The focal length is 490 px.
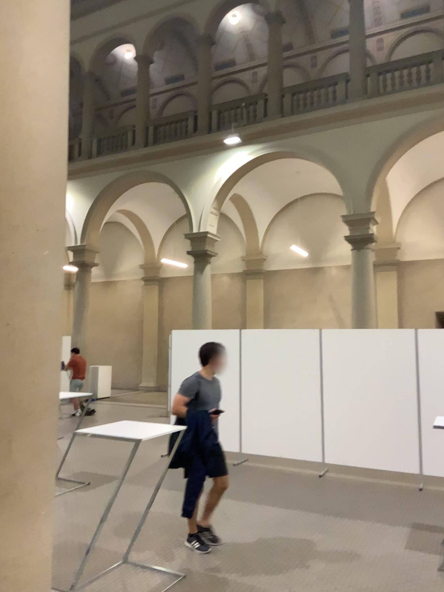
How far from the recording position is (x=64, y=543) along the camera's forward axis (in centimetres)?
412

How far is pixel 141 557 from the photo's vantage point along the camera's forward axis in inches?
153

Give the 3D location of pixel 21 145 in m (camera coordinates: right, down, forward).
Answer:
(-1.03, -0.74, 2.52)

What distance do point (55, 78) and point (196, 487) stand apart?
3.16 metres

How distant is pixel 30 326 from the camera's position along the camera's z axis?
96.7 inches

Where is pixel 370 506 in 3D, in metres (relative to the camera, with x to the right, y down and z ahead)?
(1.48, 2.15, 4.87)

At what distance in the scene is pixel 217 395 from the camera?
4.24 m

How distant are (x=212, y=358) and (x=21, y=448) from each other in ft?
6.73

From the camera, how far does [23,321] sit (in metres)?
2.44

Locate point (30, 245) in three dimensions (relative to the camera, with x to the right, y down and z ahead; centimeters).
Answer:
(-97, -23, 249)

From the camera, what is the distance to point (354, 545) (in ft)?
13.5

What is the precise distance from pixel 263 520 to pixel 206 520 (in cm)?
74

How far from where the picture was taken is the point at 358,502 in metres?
4.98

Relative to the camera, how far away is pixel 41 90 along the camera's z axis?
8.54 feet

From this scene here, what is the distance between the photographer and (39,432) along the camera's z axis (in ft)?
8.05
